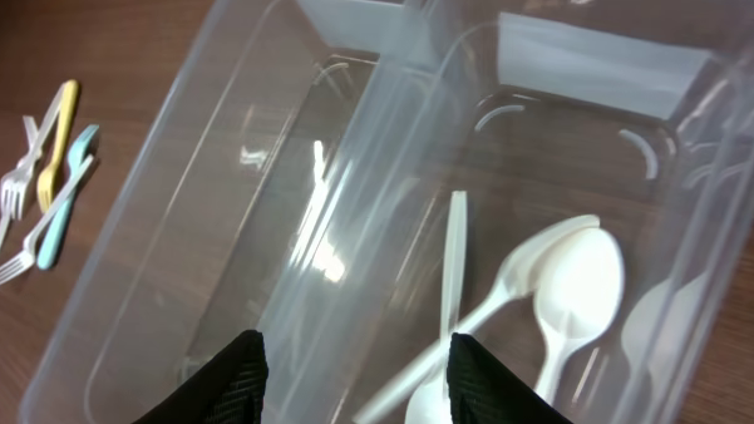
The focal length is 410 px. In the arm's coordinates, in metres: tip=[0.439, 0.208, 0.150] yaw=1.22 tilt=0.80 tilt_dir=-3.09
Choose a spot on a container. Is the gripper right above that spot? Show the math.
Container: at (553, 95)
Where the gripper would land: (458, 334)
Error right in the picture ≈ 0.067 m
Error up in the picture ≈ 0.132 m
Picture right, in the arm's axes = (cos(yaw), sin(yaw)) = (cos(1.22), sin(1.22)) = (0.344, 0.939)
Picture up, in the arm's axes = (-sin(yaw), cos(yaw)) = (-0.939, 0.344)
Move = error right * picture right + error up * picture up = 0.067 * (0.344, 0.939) + 0.132 * (-0.939, 0.344) = (-0.101, 0.108) m
Target = tip + move = (0.439, 0.208) + (-0.101, 0.108) = (0.338, 0.316) m
Length of the move = sqrt((-0.101)^2 + 0.108^2) = 0.148 m
Lined up (within 0.02 m)? 0.148 >= 0.02, so no
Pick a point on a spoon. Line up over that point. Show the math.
Spoon: at (578, 295)
Where the gripper would land: (458, 334)
Error right in the picture ≈ 0.064 m
Error up in the picture ≈ 0.020 m
Picture right, in the arm's axes = (cos(yaw), sin(yaw)) = (cos(1.22), sin(1.22)) = (0.344, 0.939)
Picture up, in the arm's axes = (-sin(yaw), cos(yaw)) = (-0.939, 0.344)
Move = error right * picture right + error up * picture up = 0.064 * (0.344, 0.939) + 0.020 * (-0.939, 0.344) = (0.003, 0.067) m
Target = tip + move = (0.439, 0.208) + (0.003, 0.067) = (0.442, 0.275) m
Length of the move = sqrt(0.003^2 + 0.067^2) = 0.067 m
Lined up before the move (within 0.02 m)? 0.067 >= 0.02, so no
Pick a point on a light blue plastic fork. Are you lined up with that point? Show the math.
Light blue plastic fork: at (49, 249)
Where the gripper would land: (458, 334)
Error right in the picture ≈ -0.401 m
Error up in the picture ≈ 0.076 m
Picture right, in the arm's axes = (cos(yaw), sin(yaw)) = (cos(1.22), sin(1.22)) = (0.344, 0.939)
Picture up, in the arm's axes = (-sin(yaw), cos(yaw)) = (-0.939, 0.344)
Move = error right * picture right + error up * picture up = -0.401 * (0.344, 0.939) + 0.076 * (-0.939, 0.344) = (-0.209, -0.350) m
Target = tip + move = (0.439, 0.208) + (-0.209, -0.350) = (0.230, -0.142) m
Length of the move = sqrt((-0.209)^2 + (-0.350)^2) = 0.408 m
Lined up (within 0.02 m)? 0.408 >= 0.02, so no
